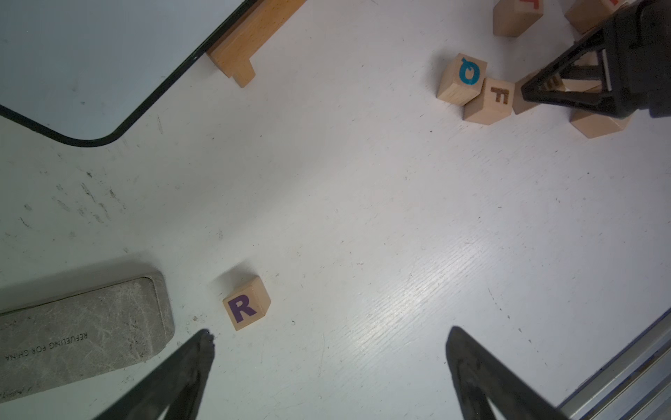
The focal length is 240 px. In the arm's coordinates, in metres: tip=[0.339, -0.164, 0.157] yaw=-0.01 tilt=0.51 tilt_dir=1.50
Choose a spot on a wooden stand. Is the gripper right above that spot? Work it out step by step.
Wooden stand: pixel (231, 51)
Spot straight below the gripper: (327, 264)
Gap right in the image ≈ -0.074 m
Gap up in the image ≈ 0.167 m
Image right, in the arm's axes = (cos(yaw), sin(yaw)) = (cos(-0.01), sin(-0.01)) = (1.000, -0.010)
Image up, in the arm's axes = (-sin(yaw), cos(yaw)) = (0.010, 1.000)
Move = gap right × image right + gap up × image up = -0.074 × (1.000, -0.010) + 0.167 × (0.010, 1.000) = (-0.072, 0.168) m
Target = tip + move = (0.339, -0.164) + (-0.072, 0.168) = (0.267, 0.004) m
Distance to move = √((-0.072)² + 0.168²) = 0.183 m
Lined up (within 0.02 m)? 0.183 ≥ 0.02, so no
